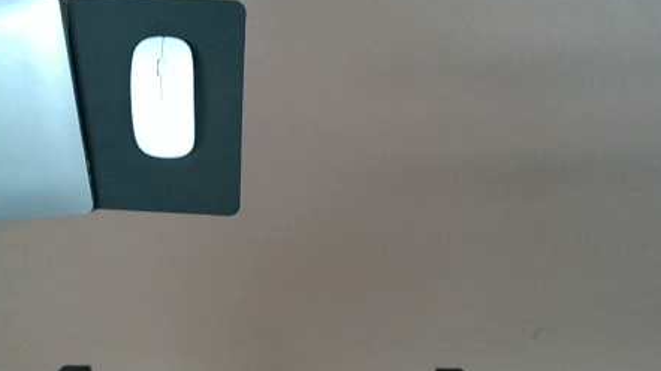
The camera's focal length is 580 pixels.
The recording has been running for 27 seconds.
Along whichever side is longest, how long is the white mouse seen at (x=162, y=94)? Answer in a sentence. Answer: Physically, the white mouse seen at (x=162, y=94) is about 11.4 cm in length.
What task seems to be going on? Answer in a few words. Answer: Unclear; no task is visible
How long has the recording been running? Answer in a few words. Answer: 27 seconds
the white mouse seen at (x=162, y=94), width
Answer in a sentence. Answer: The width across the white mouse seen at (x=162, y=94) works out to 5.9 cm.
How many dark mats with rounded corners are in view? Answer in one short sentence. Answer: There is one dark mat in view.
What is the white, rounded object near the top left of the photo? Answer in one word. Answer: Mouse
